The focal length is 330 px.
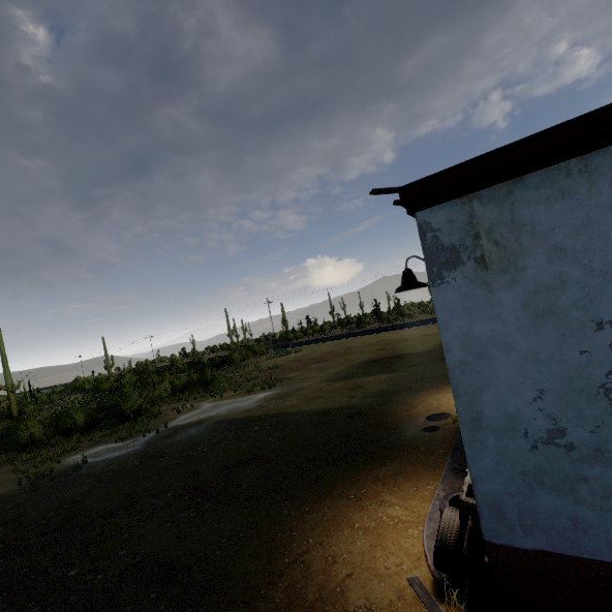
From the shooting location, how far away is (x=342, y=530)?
5.00 metres

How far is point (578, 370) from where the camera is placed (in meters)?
2.63

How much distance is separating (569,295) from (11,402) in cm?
4628

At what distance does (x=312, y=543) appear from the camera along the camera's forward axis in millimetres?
4855

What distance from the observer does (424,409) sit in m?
9.85

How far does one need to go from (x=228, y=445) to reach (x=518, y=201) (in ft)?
35.5

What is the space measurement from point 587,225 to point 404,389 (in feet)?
37.1

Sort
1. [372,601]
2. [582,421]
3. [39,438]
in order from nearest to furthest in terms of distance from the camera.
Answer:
[582,421] < [372,601] < [39,438]

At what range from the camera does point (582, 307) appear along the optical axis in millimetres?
2586

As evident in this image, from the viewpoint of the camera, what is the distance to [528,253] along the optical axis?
2746 millimetres

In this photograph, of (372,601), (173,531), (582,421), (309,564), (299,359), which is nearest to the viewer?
(582,421)

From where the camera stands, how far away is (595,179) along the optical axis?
250 cm

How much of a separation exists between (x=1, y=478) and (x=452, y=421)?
708 inches

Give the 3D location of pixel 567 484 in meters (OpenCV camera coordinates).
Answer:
(2.15, 1.48, 2.71)

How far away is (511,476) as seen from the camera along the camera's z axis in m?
2.93

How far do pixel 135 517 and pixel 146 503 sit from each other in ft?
1.95

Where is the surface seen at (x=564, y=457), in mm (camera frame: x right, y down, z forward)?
(2130, 1253, 2711)

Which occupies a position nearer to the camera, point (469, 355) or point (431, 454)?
point (469, 355)

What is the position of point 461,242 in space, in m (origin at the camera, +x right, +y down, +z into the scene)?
(1.40, -0.56, 3.00)

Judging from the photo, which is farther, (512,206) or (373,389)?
(373,389)

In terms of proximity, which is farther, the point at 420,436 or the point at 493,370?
the point at 420,436

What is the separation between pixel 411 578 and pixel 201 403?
18.9 m

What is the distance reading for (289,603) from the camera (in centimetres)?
390
